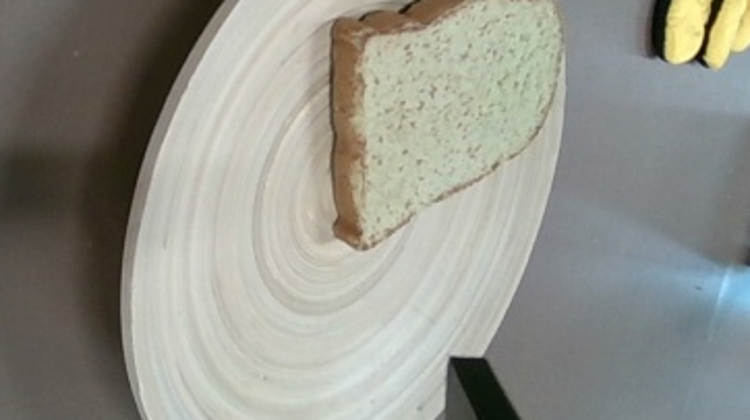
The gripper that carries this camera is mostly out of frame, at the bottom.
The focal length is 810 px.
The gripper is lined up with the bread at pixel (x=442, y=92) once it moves 10 centimetres to the right and 5 centimetres up.
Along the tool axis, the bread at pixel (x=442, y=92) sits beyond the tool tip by 23 centimetres.
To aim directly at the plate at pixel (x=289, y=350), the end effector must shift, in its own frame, down.
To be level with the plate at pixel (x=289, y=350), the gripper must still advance 22 centimetres.
